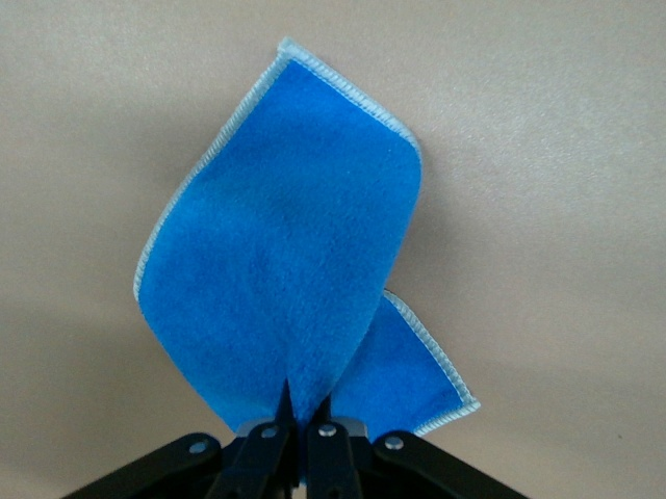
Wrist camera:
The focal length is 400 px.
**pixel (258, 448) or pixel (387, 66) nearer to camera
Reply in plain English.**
Of pixel (258, 448) and pixel (387, 66), the shallower in depth is pixel (258, 448).

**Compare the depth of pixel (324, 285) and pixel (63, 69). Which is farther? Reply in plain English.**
Seen from the camera, of pixel (324, 285) and pixel (63, 69) the further one is pixel (63, 69).

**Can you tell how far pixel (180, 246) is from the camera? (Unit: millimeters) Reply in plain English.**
Relative to the camera, pixel (180, 246) sits at a depth of 171 mm.

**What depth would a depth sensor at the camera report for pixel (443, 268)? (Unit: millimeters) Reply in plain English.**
From where the picture was taken, pixel (443, 268) is about 188 mm away.

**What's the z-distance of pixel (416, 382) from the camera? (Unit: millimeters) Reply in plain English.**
From the viewpoint of this photo, pixel (416, 382) is 196 mm away.

